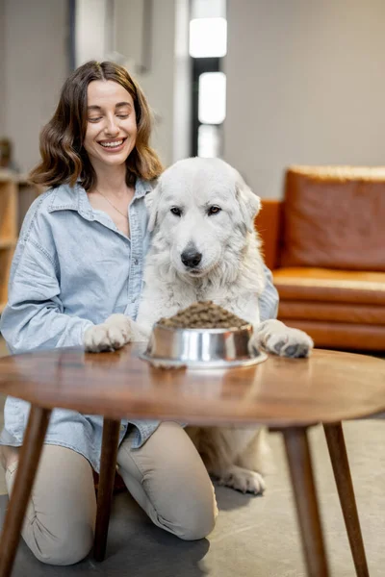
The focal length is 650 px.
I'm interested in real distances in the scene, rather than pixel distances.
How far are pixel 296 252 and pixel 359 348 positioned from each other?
90 centimetres

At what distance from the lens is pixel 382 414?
3.20 meters

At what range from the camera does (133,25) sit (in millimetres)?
6402

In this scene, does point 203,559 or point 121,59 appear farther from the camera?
point 121,59

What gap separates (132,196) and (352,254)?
8.87 feet

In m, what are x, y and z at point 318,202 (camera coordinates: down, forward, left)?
(-0.62, 4.68, -0.90)

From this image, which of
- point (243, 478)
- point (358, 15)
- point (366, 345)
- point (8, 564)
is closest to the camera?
point (8, 564)

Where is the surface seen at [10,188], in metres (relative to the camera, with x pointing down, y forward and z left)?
(-0.77, 5.03, 1.41)

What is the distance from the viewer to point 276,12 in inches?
231

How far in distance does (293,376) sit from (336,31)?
5231mm

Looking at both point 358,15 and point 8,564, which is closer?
point 8,564

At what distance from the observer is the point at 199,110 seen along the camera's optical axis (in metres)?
9.50

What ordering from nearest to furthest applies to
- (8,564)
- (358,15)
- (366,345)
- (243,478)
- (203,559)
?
(8,564), (203,559), (243,478), (366,345), (358,15)

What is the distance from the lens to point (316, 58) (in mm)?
5828

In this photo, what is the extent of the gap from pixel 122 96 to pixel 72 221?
1.42 feet

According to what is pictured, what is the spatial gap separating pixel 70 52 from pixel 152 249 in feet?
14.5

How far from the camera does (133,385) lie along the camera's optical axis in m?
1.15

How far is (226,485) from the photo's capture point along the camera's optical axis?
7.51 feet

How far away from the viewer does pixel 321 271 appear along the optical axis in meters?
4.36

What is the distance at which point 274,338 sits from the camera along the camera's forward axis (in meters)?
1.45

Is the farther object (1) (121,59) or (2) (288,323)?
(1) (121,59)

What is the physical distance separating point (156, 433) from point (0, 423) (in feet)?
3.99

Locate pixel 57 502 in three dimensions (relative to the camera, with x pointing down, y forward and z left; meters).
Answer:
(0.57, 1.74, 0.36)
